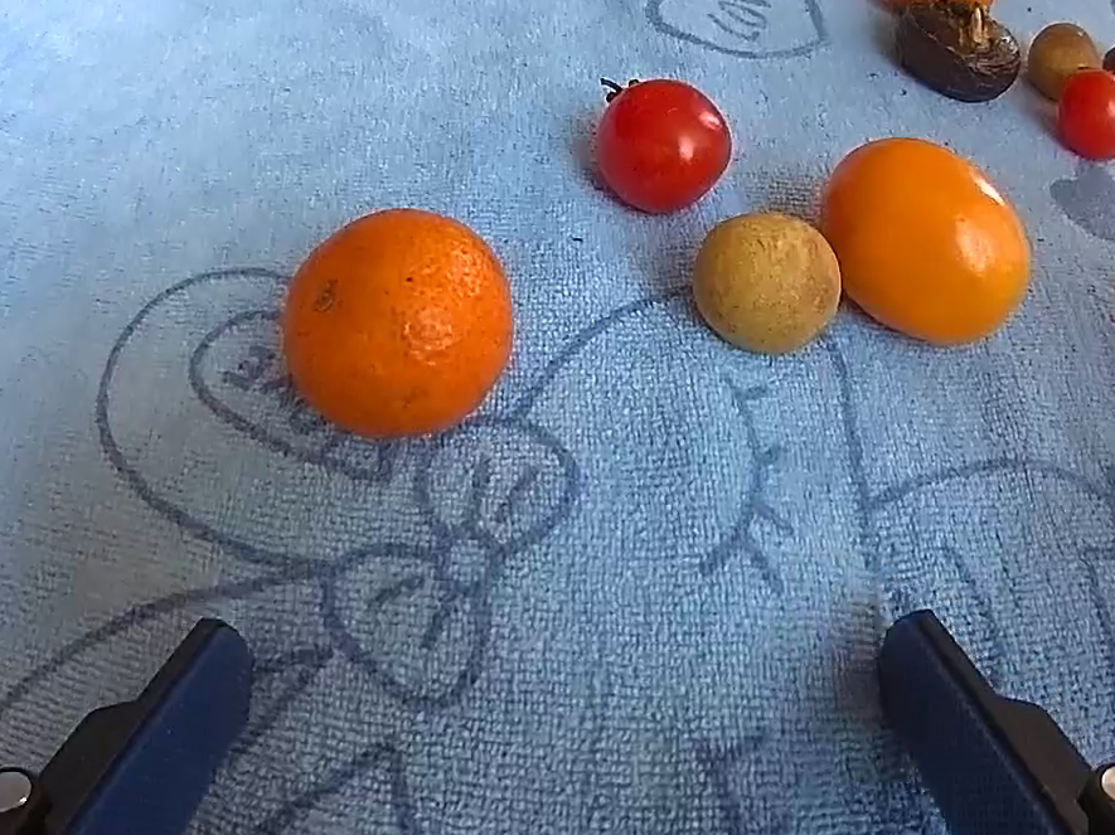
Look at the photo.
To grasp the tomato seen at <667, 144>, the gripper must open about 2.8 cm.
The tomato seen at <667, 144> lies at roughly 15.1 cm from the camera.
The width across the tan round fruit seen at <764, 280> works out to 2.6 cm.
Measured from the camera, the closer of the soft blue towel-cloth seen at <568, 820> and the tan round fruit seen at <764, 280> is the soft blue towel-cloth.
